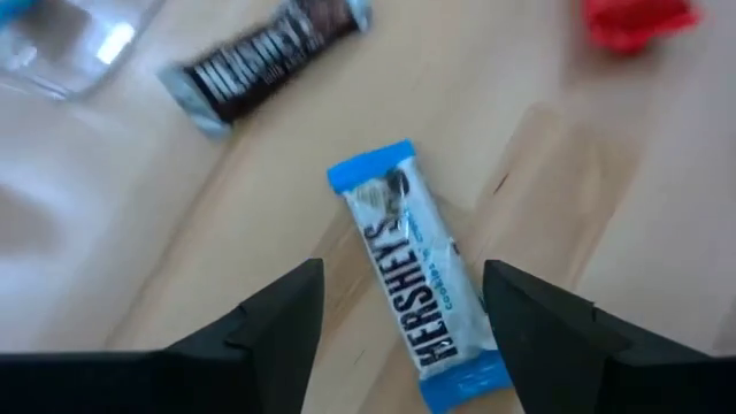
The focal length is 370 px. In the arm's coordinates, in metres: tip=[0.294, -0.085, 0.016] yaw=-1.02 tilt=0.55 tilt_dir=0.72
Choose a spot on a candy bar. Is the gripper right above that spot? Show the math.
Candy bar: pixel (424, 274)
Where the gripper would land: (406, 276)
Error right in the image ~ 0.006 m
Error up in the image ~ 0.001 m
Image right, in the arm's axes = (cos(yaw), sin(yaw)) = (cos(-1.02), sin(-1.02)) = (0.523, -0.852)
Image up, in the arm's axes = (-sin(yaw), cos(yaw)) = (0.852, 0.523)
Move = error right * image right + error up * image up = 0.006 * (0.523, -0.852) + 0.001 * (0.852, 0.523) = (0.004, -0.005) m
Target = tip + move = (0.294, -0.085) + (0.004, -0.005) = (0.298, -0.090) m
Distance to move = sqrt(0.004**2 + (-0.005)**2) = 0.006 m
Lined up (within 0.02 m)? 0.006 < 0.02, so yes
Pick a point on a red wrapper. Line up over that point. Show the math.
Red wrapper: pixel (637, 21)
Where the gripper would land: (406, 276)
Error right in the image ~ 0.080 m
Error up in the image ~ 0.085 m
Image right, in the arm's axes = (cos(yaw), sin(yaw)) = (cos(-1.02), sin(-1.02)) = (0.523, -0.852)
Image up, in the arm's axes = (-sin(yaw), cos(yaw)) = (0.852, 0.523)
Move = error right * image right + error up * image up = 0.080 * (0.523, -0.852) + 0.085 * (0.852, 0.523) = (0.114, -0.024) m
Target = tip + move = (0.294, -0.085) + (0.114, -0.024) = (0.408, -0.109) m
Distance to move = sqrt(0.114**2 + (-0.024)**2) = 0.116 m
Lined up before the move (within 0.02 m)? 0.116 >= 0.02, so no
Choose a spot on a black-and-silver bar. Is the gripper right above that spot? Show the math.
Black-and-silver bar: pixel (267, 54)
Where the gripper would land: (406, 276)
Error right in the image ~ -0.052 m
Error up in the image ~ 0.085 m
Image right, in the arm's axes = (cos(yaw), sin(yaw)) = (cos(-1.02), sin(-1.02)) = (0.523, -0.852)
Image up, in the arm's axes = (-sin(yaw), cos(yaw)) = (0.852, 0.523)
Move = error right * image right + error up * image up = -0.052 * (0.523, -0.852) + 0.085 * (0.852, 0.523) = (0.045, 0.089) m
Target = tip + move = (0.294, -0.085) + (0.045, 0.089) = (0.339, 0.004) m
Distance to move = sqrt(0.045**2 + 0.089**2) = 0.100 m
Lined up (within 0.02 m)? 0.100 >= 0.02, so no
